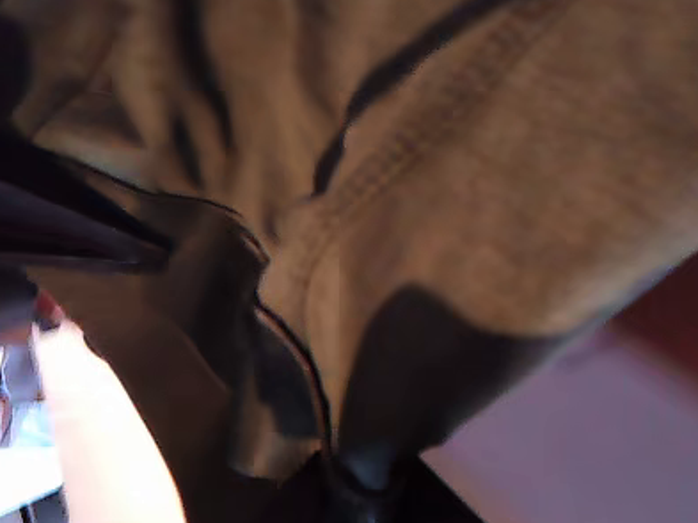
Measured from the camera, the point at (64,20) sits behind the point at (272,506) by 9.4 cm.
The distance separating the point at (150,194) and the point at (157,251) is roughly 1.4 cm.
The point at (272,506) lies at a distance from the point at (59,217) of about 11.8 cm.
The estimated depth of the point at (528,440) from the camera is 18.7 cm.
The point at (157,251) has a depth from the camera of 20.2 cm.
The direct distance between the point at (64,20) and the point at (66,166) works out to 3.5 cm.
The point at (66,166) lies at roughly 19.6 cm from the camera.
